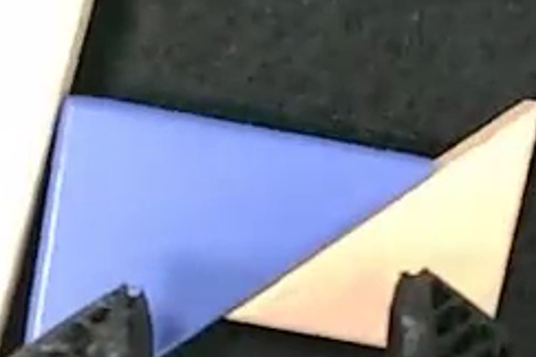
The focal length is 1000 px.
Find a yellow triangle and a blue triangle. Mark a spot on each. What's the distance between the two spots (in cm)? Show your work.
Yellow triangle: pixel (448, 228), depth ≈ 12.8 cm
Blue triangle: pixel (193, 210), depth ≈ 12.7 cm
Gap in the image plane ≈ 3.3 cm
Depth gap = 12.8 - 12.7 = 0.1 cm
Straight-line distance = sqrt(gap in the image plane^2 + depth gap^2) = sqrt(3.3^2 + 0.1^2) = 3.3 cm
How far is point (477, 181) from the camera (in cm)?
12.7
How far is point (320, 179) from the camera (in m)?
0.127
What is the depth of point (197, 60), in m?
0.131
